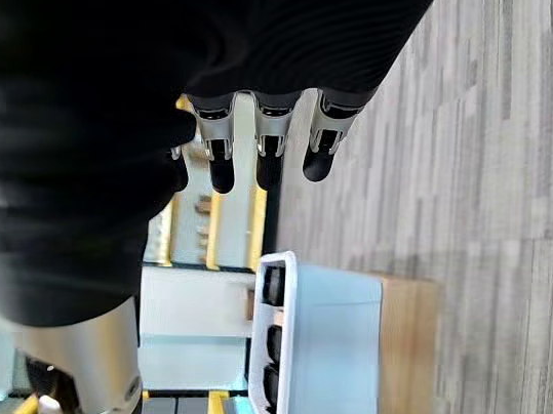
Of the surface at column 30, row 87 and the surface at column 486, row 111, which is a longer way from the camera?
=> The surface at column 486, row 111.
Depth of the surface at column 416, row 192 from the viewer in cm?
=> 94.9 cm.
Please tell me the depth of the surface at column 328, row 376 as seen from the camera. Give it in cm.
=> 70.9 cm.
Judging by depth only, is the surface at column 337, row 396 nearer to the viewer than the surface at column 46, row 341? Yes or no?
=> No.
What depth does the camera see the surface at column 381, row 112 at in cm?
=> 115.8 cm.
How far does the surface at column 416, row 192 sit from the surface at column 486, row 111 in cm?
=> 25.7 cm.
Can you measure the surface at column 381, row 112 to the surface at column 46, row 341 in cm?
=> 121.1 cm.
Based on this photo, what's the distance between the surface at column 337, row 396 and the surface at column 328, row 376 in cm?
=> 4.9 cm.
